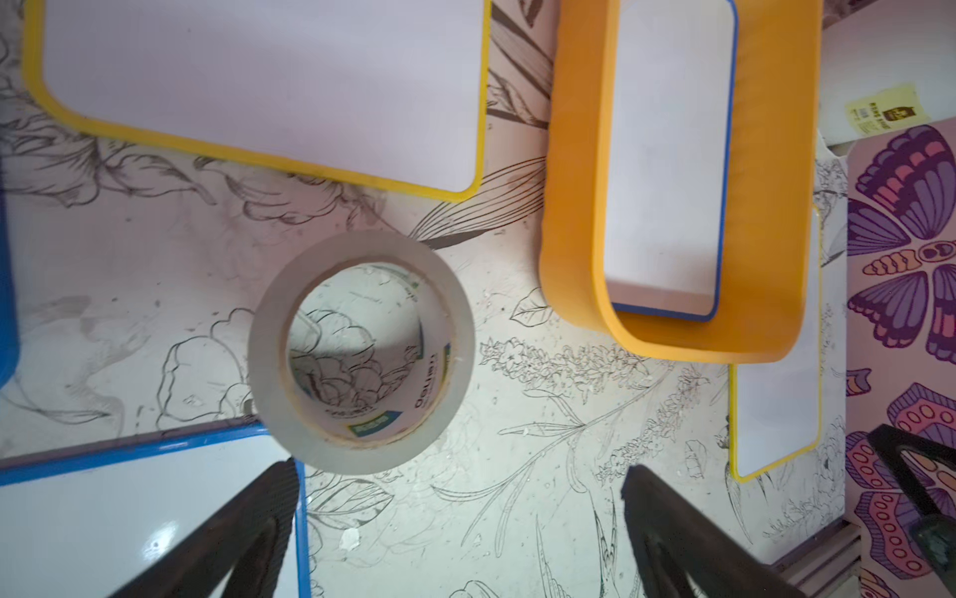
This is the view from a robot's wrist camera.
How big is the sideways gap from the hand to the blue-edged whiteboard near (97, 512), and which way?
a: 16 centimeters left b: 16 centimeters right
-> a: 16 centimeters left
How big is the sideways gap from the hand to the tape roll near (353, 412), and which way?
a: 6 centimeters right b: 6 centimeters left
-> b: 6 centimeters left
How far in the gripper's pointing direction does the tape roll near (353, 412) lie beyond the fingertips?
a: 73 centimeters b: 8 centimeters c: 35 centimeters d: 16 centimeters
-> b: 8 centimeters
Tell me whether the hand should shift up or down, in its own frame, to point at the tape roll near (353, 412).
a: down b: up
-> a: down
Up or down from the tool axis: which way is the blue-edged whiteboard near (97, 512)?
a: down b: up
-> a: down
